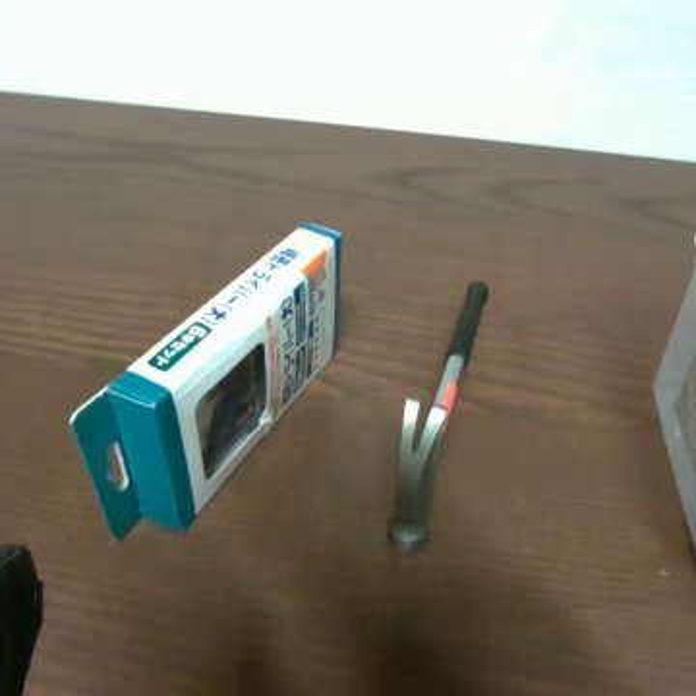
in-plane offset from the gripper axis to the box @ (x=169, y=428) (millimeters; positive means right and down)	-79, 52
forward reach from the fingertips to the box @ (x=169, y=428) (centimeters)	11.8
